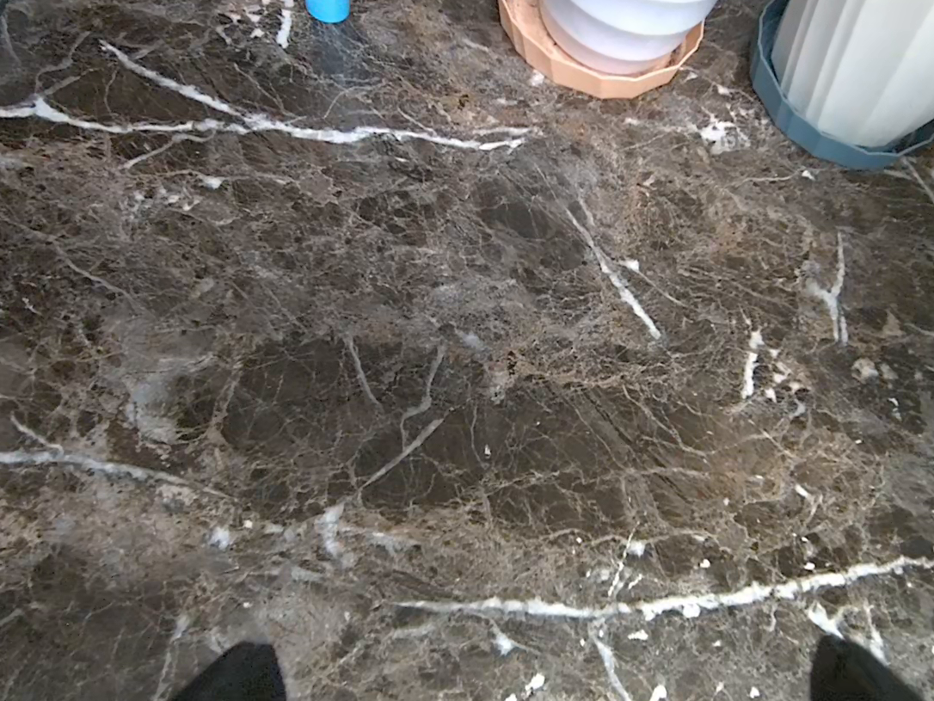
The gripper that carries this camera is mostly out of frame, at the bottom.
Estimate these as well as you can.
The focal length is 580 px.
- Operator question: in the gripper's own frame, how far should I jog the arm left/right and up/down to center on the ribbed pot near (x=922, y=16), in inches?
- right: 7.3 in, then up: 3.6 in
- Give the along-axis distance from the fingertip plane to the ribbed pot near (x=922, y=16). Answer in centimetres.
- around 25.5 cm
